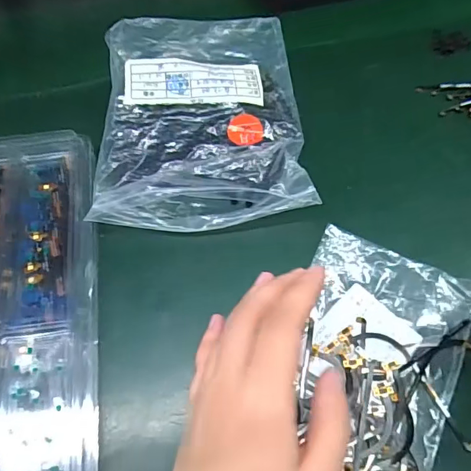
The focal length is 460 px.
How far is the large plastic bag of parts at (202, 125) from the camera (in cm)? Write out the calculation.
Opposite edges: (92, 200), (321, 200)
Real span ~ 16.5 cm
Span in the image = 321 - 92 = 229 px
Depth = focal length * real span / span in the image = 460 * 16.5 / 229 = 33.1 cm
